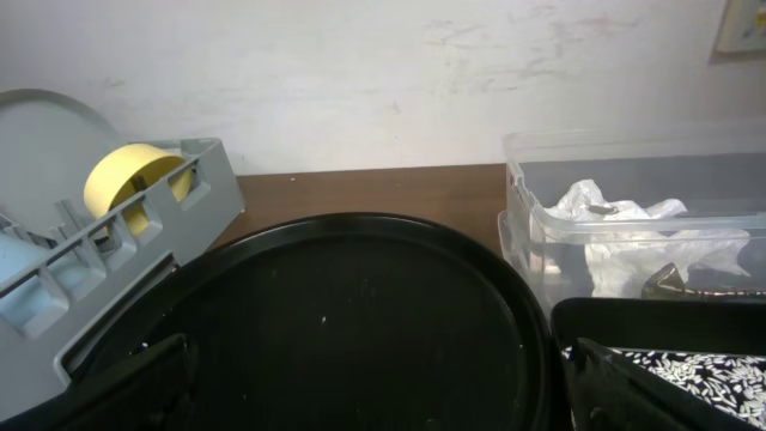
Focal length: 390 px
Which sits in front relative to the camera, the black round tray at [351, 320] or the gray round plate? black round tray
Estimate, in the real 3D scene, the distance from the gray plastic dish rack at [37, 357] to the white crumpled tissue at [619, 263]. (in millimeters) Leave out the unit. 438
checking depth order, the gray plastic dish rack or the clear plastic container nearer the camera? gray plastic dish rack
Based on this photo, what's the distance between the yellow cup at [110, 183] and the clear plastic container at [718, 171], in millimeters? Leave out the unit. 646
